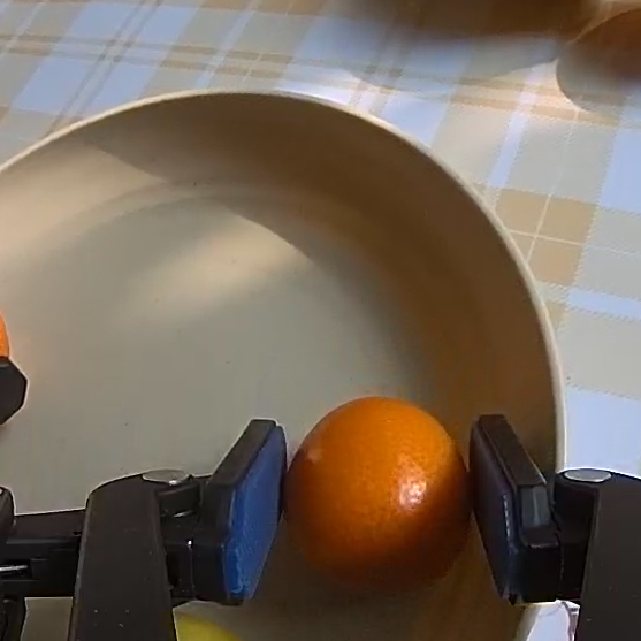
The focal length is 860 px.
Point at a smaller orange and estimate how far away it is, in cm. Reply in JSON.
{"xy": [378, 468], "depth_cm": 12.8}
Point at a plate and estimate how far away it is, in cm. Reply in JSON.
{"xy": [211, 238], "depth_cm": 22.9}
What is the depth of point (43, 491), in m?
0.20
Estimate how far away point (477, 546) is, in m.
0.14
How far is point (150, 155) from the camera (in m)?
0.24
